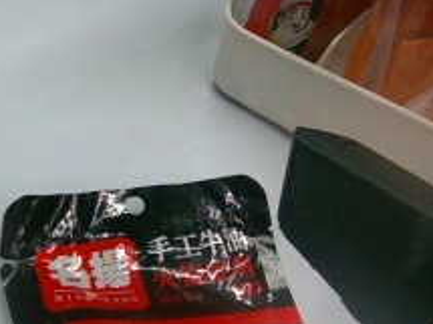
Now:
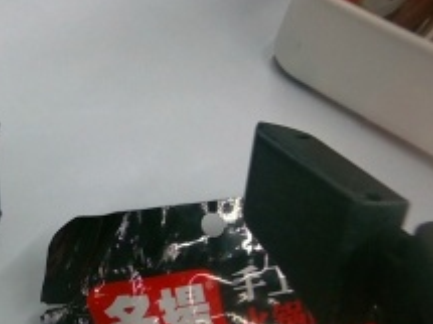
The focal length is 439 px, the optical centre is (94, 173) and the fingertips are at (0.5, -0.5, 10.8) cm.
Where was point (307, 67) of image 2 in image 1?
[237, 88]
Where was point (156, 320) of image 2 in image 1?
[85, 273]
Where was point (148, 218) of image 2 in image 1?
[83, 199]
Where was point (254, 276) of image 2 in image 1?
[165, 244]
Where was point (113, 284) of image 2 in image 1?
[55, 247]
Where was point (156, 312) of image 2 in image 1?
[86, 268]
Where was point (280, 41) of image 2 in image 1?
[217, 68]
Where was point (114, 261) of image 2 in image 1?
[56, 230]
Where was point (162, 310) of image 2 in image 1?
[91, 267]
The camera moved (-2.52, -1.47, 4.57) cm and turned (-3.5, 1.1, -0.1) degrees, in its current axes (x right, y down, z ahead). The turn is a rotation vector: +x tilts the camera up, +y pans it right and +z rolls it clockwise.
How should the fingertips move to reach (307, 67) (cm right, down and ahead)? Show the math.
Same point in image 1: (237, 88)
Lens distortion: small
Corrected for the turn = (237, 88) rotated by (3.5, -1.1, 0.1) degrees = (230, 61)
Shift in x = 230 - 307 = -77 px
Pixels from centre = 230 - 94 = 136 px
Depth = (focal length * move right - pixels from centre * move ahead) / shift = (439 * (-2.52) - 136 * 4.57) / (-77) = (-1106.28 - 621.52) / (-77) = -1727.8 / (-77) = 22.4 cm
Right of the camera = (x - centre x) * depth / focal length = (307 - 94) * 22.4 / 439 = 10.9 cm
Down from the camera = (y - centre y) * depth / focal length = (67 - 173) * 22.4 / 439 = -5.4 cm
Offset = (right, down, depth) - fingertips = (10.9, -5.4, 22.4) - (0.5, -0.5, 10.8) = (10.4, -4.9, 11.6) cm
Between the fingers? no
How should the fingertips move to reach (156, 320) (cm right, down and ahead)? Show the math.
Same point in image 1: (85, 273)
Lens distortion: small
Corrected for the turn = (85, 273) rotated by (3.5, -1.1, 0.1) degrees = (77, 245)
Shift in x = 77 - 156 = -79 px
Pixels from centre = 77 - 94 = -17 px
Depth = (focal length * move right - pixels from centre * move ahead) / shift = (439 * (-2.52) - (-17) * 4.57) / (-79) = (-1106.28 - (-77.69)) / (-79) = -1028.59 / (-79) = 13.0 cm
Right of the camera = (x - centre x) * depth / focal length = (156 - 94) * 13.0 / 439 = 1.8 cm
Down from the camera = (y - centre y) * depth / focal length = (320 - 173) * 13.0 / 439 = 4.4 cm
Offset = (right, down, depth) - fingertips = (1.8, 4.4, 13.0) - (0.5, -0.5, 10.8) = (1.3, 4.9, 2.2) cm
Between the fingers? no
